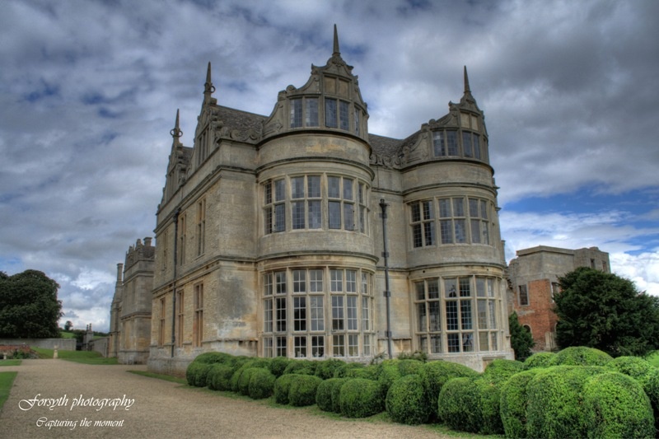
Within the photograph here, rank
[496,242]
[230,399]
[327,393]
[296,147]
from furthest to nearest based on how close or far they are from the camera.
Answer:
[496,242] → [296,147] → [230,399] → [327,393]

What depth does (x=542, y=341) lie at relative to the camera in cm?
4572

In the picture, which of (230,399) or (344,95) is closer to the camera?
(230,399)

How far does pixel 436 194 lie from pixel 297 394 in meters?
14.8

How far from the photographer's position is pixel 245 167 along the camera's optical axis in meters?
24.1

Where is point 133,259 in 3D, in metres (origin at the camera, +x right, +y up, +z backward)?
(-19.77, -4.06, -53.59)

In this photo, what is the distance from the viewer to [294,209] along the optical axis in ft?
73.5

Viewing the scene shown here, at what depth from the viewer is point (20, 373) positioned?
88.9 feet

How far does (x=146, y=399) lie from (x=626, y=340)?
2595cm

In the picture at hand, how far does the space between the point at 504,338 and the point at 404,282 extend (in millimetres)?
5460

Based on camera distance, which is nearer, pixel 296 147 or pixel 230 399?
pixel 230 399

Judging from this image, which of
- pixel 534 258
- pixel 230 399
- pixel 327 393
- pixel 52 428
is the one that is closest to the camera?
pixel 52 428

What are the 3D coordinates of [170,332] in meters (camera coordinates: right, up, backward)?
(-8.79, -6.25, -29.52)

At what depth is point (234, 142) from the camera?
2408 centimetres

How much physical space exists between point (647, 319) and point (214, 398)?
25778 mm

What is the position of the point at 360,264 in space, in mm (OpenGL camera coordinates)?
(1292, -1896, -22281)

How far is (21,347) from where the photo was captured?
53.5 m

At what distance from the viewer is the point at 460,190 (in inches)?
1040

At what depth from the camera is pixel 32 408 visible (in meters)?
14.5

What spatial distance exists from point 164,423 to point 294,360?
235 inches

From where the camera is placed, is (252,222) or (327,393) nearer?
(327,393)

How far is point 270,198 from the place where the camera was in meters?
23.4

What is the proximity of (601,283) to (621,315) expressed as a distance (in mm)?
2025
